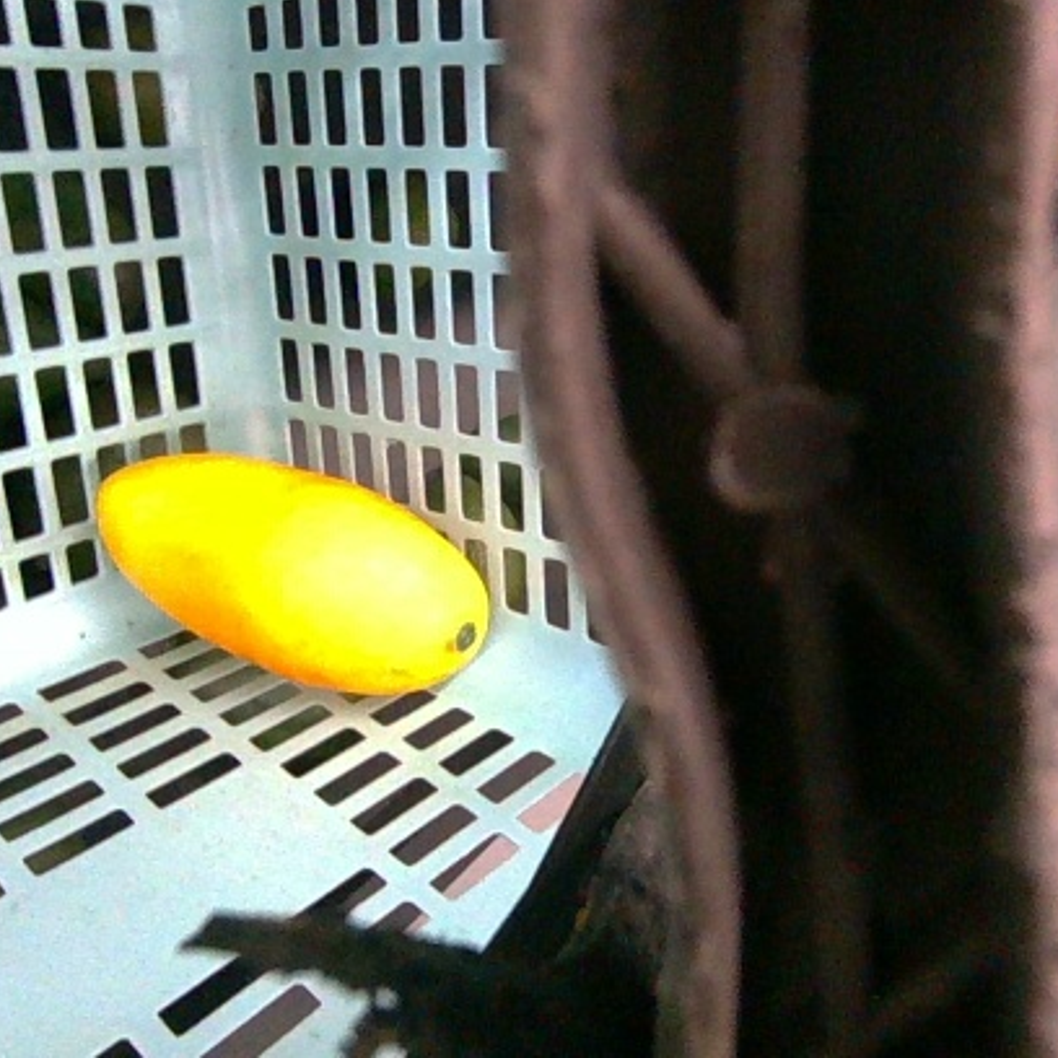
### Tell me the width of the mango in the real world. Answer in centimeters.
approximately 5.6cm

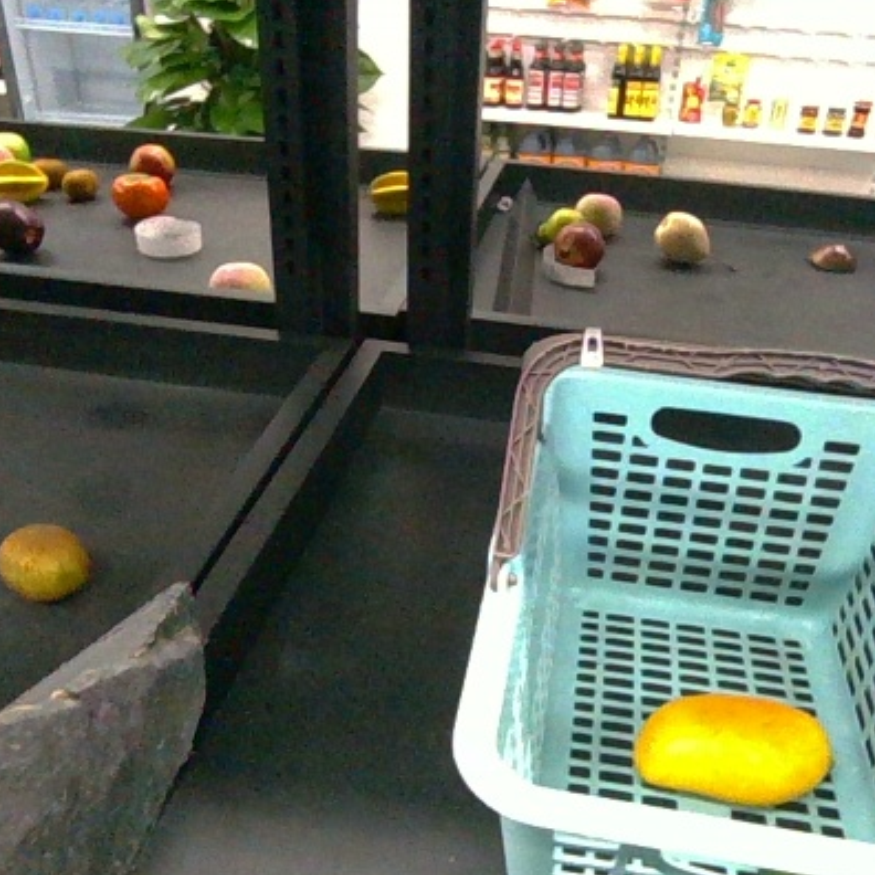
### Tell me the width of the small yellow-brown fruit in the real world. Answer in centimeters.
approximately 7.2cm

